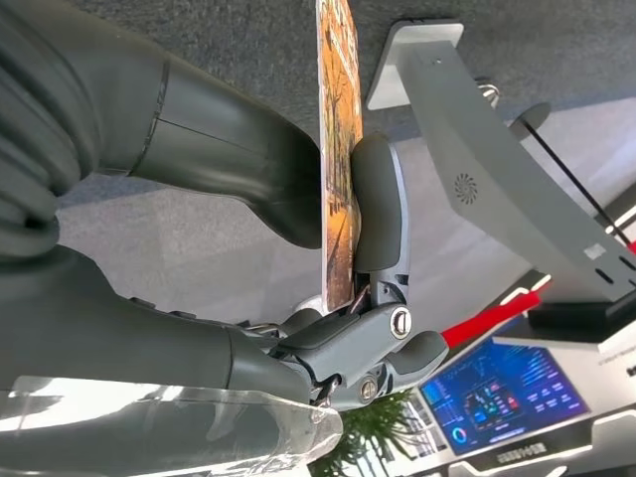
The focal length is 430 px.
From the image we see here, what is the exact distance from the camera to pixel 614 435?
573.2 cm

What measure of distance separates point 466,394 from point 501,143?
7.661m

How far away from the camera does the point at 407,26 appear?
1.275 m

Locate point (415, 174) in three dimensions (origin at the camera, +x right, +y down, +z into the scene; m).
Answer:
(0.503, -0.328, 2.158)

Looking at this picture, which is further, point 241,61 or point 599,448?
point 599,448

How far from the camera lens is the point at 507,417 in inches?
281.10

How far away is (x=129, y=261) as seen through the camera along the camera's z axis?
1.638 m

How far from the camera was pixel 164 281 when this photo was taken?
6.087 ft

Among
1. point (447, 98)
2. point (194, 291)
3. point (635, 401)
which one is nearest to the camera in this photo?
point (447, 98)

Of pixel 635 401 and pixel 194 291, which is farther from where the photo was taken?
pixel 635 401

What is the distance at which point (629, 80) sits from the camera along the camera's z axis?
98.50 inches

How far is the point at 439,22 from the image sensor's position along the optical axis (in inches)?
52.46

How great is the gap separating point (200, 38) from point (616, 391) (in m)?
6.887

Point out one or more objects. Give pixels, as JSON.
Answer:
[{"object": "thin card", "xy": [338, 148]}]

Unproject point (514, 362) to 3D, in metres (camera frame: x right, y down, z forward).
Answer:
(3.296, 2.079, 6.879)

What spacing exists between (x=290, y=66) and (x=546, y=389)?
7033 millimetres

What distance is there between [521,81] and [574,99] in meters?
0.689

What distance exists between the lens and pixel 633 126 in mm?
3236
